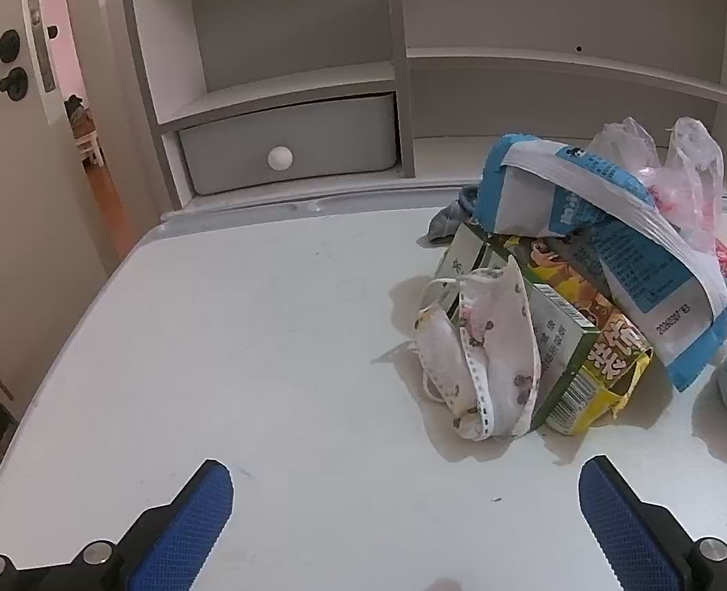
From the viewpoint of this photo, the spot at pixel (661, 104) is four hundred sixty-one millimetres away.
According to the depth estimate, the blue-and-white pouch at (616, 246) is one hundred seventy-seven millimetres from the camera.
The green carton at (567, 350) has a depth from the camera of one hundred sixty millimetres.
